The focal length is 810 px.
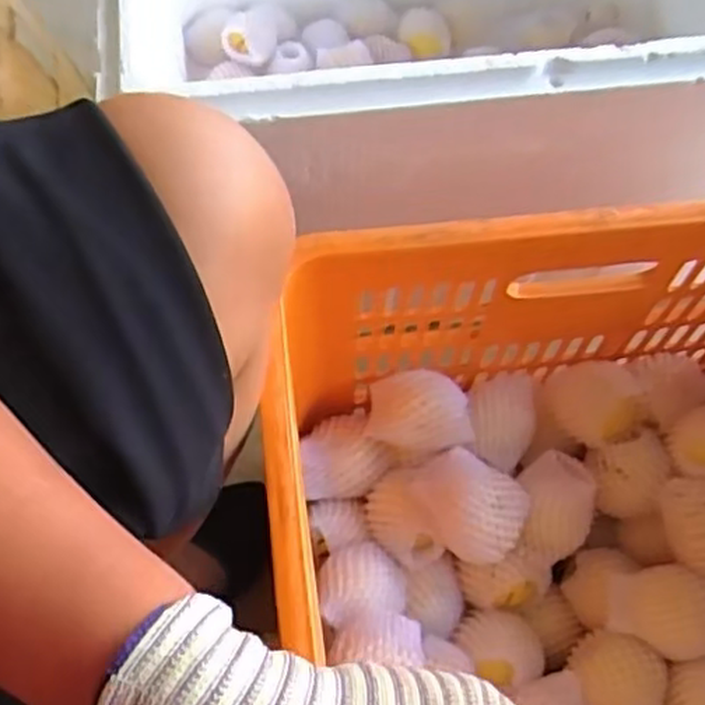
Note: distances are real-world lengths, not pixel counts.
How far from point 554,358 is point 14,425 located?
43.8 centimetres

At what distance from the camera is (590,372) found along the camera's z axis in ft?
2.006

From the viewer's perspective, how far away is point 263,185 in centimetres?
33.6

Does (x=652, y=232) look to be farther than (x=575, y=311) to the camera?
No

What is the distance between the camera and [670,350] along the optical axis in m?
0.628

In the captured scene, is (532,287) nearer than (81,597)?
No

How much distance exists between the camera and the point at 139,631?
0.222m

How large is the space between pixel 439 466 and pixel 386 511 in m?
0.050

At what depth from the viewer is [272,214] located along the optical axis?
340 millimetres

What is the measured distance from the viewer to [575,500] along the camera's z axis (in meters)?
0.578

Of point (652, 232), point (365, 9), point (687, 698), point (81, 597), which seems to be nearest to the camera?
point (81, 597)

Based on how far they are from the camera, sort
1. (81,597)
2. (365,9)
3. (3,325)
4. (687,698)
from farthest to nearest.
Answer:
(365,9) → (687,698) → (3,325) → (81,597)

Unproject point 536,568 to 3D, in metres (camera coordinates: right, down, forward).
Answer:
(0.130, 0.154, 0.580)

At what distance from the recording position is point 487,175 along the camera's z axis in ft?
2.037

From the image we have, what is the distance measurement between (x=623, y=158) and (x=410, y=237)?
10.16 inches

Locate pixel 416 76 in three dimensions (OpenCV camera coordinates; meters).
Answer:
(0.041, -0.181, 0.535)

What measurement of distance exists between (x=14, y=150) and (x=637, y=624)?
486 mm

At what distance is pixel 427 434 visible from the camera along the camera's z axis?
58.1cm

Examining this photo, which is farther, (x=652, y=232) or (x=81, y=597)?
(x=652, y=232)

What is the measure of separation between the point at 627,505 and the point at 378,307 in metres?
0.246

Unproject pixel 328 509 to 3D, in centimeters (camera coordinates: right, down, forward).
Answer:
(-1.9, 11.7, 59.7)

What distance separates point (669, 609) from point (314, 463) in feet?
0.853

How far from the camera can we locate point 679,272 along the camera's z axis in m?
0.526
